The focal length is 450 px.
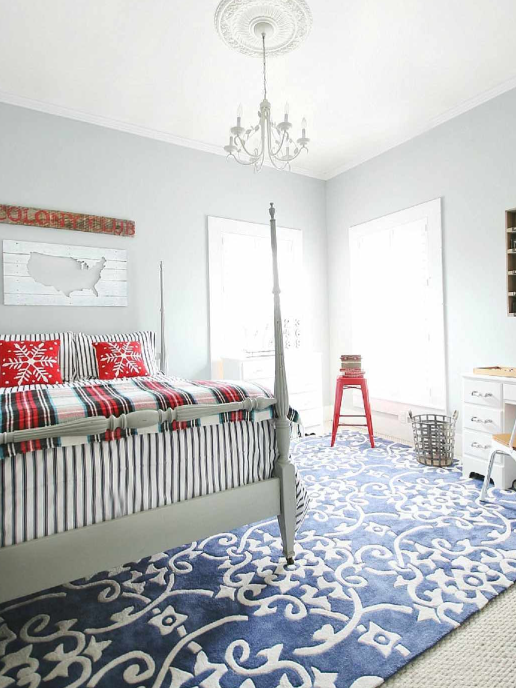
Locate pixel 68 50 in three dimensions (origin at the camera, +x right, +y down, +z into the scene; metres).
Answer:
(-1.18, -1.82, 2.83)

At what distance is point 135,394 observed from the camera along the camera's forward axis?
1.84 m

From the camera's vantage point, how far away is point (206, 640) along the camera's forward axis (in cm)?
152

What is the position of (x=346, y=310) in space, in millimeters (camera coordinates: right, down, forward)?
(950, -357, 4827)

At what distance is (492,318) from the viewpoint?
3.38 metres

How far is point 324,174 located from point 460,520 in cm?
385

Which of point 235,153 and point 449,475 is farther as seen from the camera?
point 235,153

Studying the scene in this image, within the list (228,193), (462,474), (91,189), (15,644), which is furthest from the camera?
(228,193)

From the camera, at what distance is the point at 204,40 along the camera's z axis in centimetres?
273

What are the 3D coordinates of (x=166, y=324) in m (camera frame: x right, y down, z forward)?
(-0.81, -0.18, 4.02)

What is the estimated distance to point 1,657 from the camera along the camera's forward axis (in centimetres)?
147

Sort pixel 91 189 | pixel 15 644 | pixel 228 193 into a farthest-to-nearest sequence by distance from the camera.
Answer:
pixel 228 193
pixel 91 189
pixel 15 644

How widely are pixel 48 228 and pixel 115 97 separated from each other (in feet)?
3.62

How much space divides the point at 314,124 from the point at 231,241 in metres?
1.27

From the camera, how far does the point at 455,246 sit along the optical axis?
12.0 feet

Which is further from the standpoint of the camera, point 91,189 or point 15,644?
point 91,189

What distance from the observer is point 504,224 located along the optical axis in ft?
10.8

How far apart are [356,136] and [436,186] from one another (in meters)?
0.88

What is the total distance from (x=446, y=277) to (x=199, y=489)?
289cm

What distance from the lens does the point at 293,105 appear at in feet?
11.7

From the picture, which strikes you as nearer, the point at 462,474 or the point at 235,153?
the point at 462,474

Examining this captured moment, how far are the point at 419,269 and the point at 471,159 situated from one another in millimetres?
946

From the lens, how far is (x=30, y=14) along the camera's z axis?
8.26 feet
